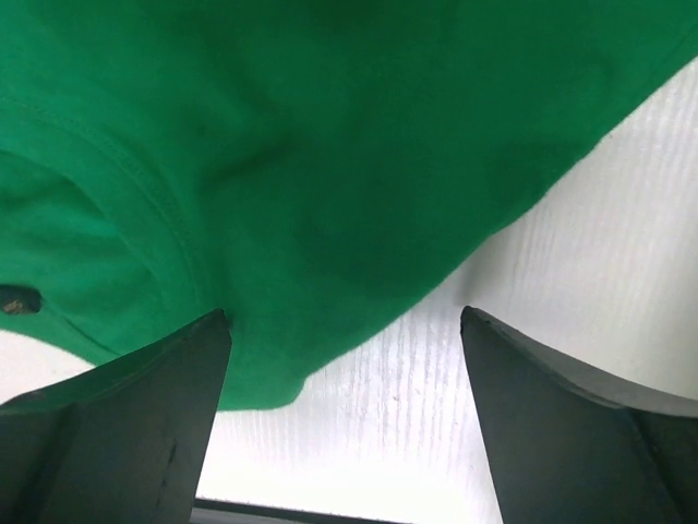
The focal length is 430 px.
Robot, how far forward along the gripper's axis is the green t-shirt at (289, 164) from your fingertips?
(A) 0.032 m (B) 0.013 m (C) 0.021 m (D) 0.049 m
A
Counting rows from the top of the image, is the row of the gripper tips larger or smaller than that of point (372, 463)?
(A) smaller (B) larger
A
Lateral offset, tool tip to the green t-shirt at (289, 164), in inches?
Left 0.7 in
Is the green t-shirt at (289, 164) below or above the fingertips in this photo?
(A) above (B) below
A
